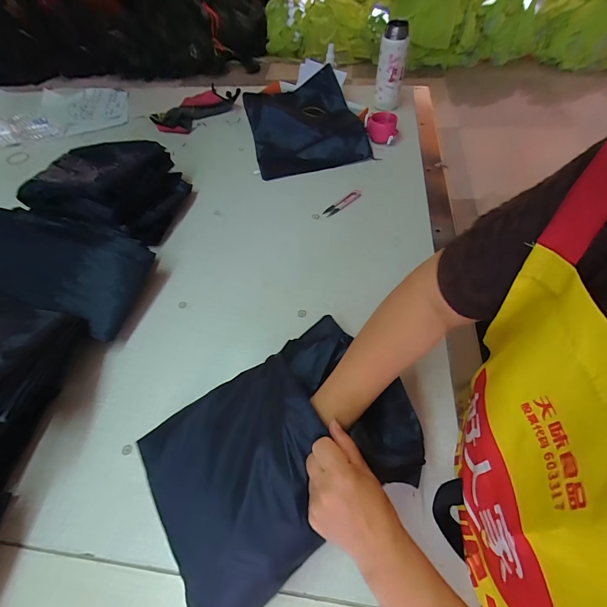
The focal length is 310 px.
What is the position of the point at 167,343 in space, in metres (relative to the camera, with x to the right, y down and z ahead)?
(-0.232, 0.069, 0.532)

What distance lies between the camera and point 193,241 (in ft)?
2.180

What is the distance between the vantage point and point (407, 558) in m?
0.258

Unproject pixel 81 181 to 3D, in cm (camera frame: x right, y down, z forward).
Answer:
(-42.1, -23.2, 59.0)

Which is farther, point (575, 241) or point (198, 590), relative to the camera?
point (198, 590)

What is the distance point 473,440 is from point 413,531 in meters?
0.203

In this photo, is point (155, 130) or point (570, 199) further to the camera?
point (155, 130)

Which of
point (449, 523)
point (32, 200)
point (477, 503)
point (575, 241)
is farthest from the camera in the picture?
point (32, 200)

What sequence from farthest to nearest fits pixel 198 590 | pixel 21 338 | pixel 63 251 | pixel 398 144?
1. pixel 398 144
2. pixel 63 251
3. pixel 21 338
4. pixel 198 590

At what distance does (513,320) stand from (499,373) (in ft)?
0.171

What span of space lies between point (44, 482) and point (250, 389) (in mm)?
315

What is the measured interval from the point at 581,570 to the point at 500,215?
23.4cm

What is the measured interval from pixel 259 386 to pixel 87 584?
30.1 centimetres

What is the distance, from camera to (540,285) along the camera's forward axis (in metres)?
0.221

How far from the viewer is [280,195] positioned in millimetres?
743

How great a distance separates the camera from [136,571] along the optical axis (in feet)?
1.206

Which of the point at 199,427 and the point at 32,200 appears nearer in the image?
the point at 199,427

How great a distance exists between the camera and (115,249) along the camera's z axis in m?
0.544

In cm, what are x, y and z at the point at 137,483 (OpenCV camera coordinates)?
(-22.1, 24.0, 41.3)

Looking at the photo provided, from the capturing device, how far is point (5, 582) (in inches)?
14.53

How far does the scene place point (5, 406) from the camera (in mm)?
368

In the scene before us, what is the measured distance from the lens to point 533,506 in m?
0.193

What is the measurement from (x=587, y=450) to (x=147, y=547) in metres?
0.458
